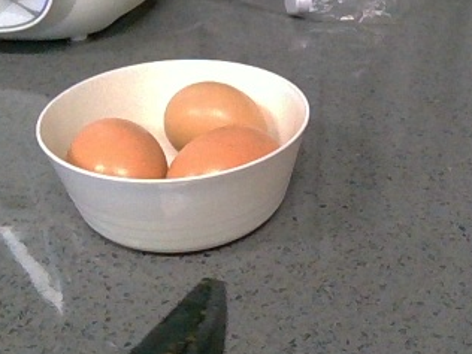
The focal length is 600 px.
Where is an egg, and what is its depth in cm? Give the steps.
Location: (112, 147)
Edges: (73, 140), (163, 153)
Span in the image = √((163 − 73)² + (153 − 140)²) = 91 px
True span ≈ 3.9 cm
Depth = focal length × true span ÷ span in the image = 600 × 3.9 ÷ 91 = 25.7 cm
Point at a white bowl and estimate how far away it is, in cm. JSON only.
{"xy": [205, 211], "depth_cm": 23.3}
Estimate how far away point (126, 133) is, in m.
0.26
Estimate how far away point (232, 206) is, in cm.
23.9
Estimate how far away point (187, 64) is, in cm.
31.2
